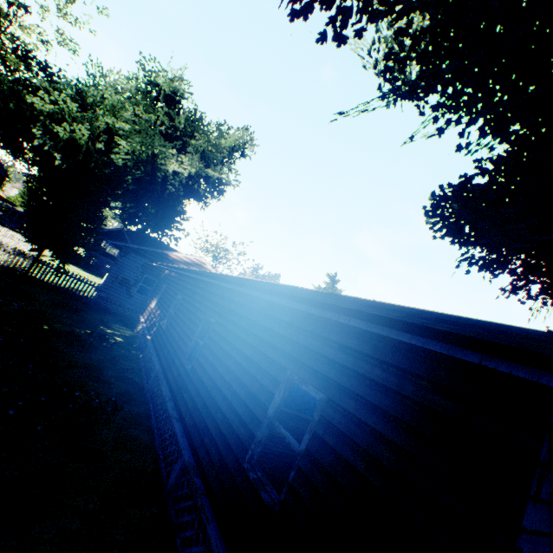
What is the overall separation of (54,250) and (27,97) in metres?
24.4

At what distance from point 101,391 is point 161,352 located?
2461 millimetres

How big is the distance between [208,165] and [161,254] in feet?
69.7

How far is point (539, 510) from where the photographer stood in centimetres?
210

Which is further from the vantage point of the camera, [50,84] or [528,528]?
[50,84]

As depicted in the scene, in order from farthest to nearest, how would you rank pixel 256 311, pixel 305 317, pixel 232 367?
pixel 256 311 → pixel 232 367 → pixel 305 317

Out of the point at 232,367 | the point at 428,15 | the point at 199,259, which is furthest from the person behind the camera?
the point at 199,259

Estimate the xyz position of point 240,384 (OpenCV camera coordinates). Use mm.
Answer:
(-710, 2161, 5524)

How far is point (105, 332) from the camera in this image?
48.7 ft

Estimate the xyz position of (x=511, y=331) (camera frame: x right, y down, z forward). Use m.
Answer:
(2.79, 0.66, 3.28)

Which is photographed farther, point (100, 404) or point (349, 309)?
point (100, 404)

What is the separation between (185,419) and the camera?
260 inches

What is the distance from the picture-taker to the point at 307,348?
4540 millimetres

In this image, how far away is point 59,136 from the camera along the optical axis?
29591 mm

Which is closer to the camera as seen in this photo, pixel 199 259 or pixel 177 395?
pixel 177 395

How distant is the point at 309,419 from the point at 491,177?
759 inches

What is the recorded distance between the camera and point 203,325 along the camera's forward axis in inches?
349

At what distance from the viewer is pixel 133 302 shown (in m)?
20.4

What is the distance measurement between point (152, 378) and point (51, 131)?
3168cm

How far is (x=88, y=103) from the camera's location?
100 ft

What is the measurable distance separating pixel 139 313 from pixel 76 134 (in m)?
21.7

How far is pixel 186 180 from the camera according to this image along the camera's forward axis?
35946mm

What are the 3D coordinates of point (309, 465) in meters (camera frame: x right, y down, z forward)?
(0.41, 2.37, 3.47)
